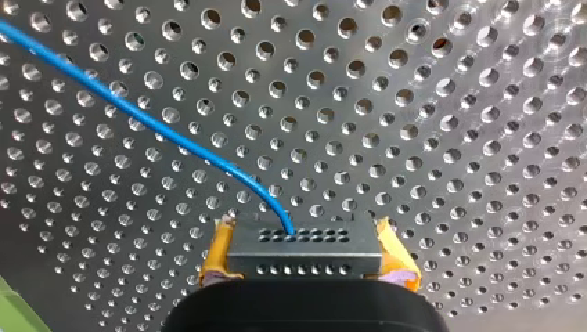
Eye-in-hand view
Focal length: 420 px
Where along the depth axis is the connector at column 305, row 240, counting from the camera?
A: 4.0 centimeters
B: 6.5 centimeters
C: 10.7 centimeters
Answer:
C
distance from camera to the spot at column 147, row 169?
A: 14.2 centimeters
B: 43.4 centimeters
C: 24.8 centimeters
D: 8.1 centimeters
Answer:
C
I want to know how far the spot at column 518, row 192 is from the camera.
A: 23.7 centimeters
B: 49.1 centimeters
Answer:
A
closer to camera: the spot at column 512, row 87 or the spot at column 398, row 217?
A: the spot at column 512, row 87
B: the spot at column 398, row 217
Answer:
A
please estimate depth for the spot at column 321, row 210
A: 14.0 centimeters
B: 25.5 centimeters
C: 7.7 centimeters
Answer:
B
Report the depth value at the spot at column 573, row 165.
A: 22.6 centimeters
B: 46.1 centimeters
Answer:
A
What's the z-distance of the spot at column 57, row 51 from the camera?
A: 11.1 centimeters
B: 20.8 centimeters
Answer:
B
